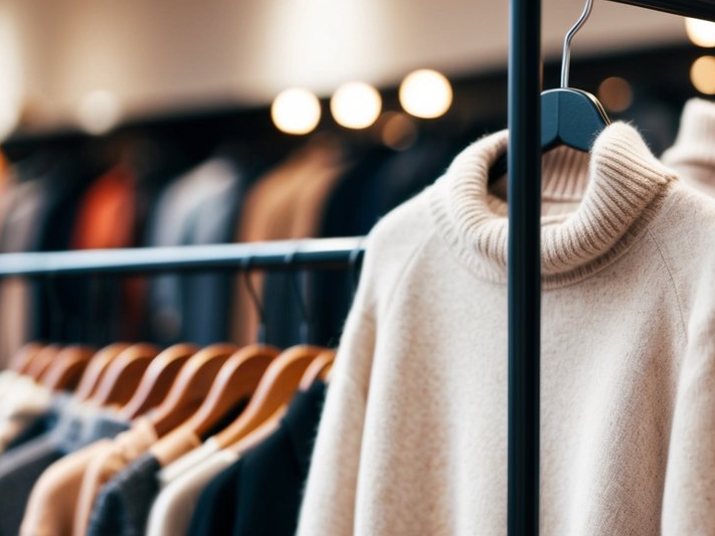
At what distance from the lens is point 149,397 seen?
1.76 metres

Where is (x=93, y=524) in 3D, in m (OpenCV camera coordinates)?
(-0.31, 0.31, 1.42)

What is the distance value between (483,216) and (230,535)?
1.67ft

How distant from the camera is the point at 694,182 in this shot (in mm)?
1491

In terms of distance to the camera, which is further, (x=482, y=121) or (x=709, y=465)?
(x=482, y=121)

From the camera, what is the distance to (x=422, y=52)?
3.76 metres

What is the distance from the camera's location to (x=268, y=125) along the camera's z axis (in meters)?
4.37

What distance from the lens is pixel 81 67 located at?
16.5ft

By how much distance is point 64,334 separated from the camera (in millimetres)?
2261

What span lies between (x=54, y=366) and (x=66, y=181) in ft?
8.16

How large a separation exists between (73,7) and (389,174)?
229cm

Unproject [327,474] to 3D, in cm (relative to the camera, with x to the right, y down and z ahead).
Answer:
(-3, 22, 125)

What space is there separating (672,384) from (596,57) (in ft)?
7.76

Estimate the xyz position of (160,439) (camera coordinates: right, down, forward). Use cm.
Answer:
(-27, 24, 164)

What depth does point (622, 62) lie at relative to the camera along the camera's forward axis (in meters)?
3.30

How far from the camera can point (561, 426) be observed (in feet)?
3.77

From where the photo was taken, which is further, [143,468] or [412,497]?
[143,468]

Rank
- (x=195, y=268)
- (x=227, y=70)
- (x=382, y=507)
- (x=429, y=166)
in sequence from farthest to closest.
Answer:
(x=227, y=70)
(x=429, y=166)
(x=195, y=268)
(x=382, y=507)

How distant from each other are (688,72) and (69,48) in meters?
2.88

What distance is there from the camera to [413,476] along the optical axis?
4.03 feet

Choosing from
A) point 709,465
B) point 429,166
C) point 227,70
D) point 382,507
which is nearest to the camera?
point 709,465

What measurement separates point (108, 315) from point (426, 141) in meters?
1.29

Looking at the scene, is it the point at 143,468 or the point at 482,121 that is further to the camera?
the point at 482,121
